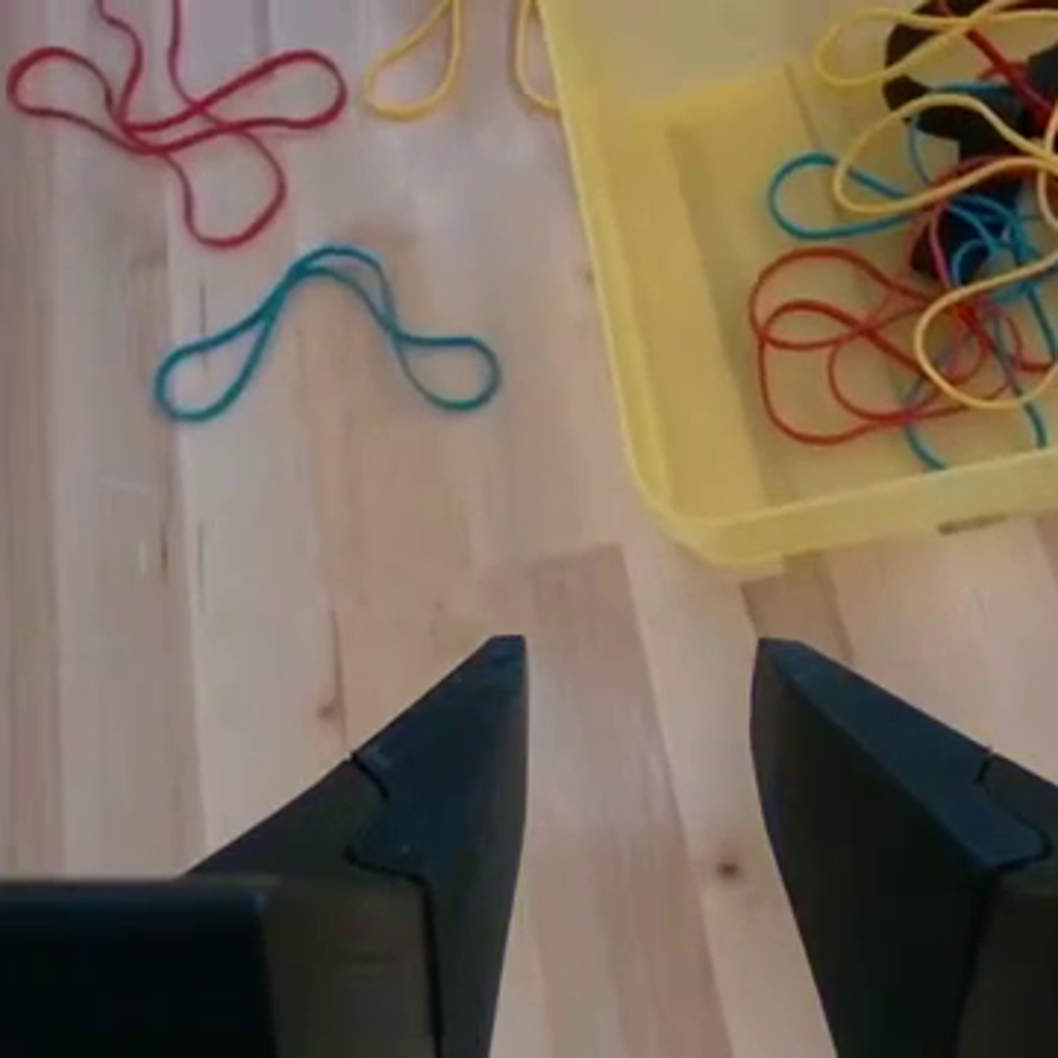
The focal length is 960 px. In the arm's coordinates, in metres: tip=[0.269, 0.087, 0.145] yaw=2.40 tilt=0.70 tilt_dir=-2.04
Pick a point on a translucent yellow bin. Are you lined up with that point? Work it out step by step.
Translucent yellow bin: pixel (697, 104)
Where the gripper would land if it went straight down: (733, 767)
Error right in the picture ≈ -0.001 m
Error up in the picture ≈ 0.213 m
Picture right, in the arm's axes = (cos(yaw), sin(yaw)) = (cos(2.40), sin(2.40)) = (-0.737, 0.675)
Picture up, in the arm's axes = (-sin(yaw), cos(yaw)) = (-0.675, -0.737)
Move = error right · picture right + error up · picture up = -0.001 · (-0.737, 0.675) + 0.213 · (-0.675, -0.737) = (-0.143, -0.158) m
Goal = tip + move = (0.269, 0.087) + (-0.143, -0.158) = (0.126, -0.071) m
Distance to move = √((-0.143)² + (-0.158)²) = 0.213 m
Lined up (within 0.02 m)? 0.213 ≥ 0.02, so no
